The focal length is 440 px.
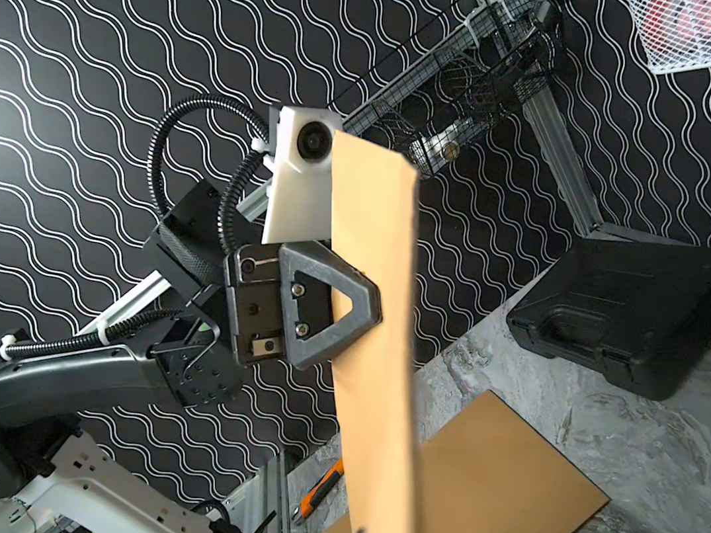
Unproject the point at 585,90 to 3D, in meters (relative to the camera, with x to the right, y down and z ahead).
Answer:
(0.364, -0.255, 0.698)

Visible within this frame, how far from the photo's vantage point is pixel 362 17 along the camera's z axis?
718 millimetres

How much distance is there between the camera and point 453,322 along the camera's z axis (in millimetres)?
870

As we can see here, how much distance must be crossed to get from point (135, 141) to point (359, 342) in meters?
0.632

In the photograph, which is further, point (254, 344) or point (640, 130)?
point (640, 130)

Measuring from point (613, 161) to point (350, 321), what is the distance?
716 millimetres

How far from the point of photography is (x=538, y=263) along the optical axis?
0.880m

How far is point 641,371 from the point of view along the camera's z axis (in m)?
0.459

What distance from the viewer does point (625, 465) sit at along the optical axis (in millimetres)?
440

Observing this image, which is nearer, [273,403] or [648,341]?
[648,341]

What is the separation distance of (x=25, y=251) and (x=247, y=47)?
431mm

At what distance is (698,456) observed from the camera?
1.321 ft

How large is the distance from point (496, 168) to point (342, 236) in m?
0.676

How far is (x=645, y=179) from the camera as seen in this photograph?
2.253 feet

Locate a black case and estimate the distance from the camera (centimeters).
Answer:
(626, 313), 51.6 centimeters

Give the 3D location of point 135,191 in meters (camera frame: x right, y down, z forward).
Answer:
(-0.329, -0.102, 0.704)

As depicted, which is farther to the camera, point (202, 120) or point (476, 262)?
point (476, 262)

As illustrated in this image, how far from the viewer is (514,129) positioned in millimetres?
810
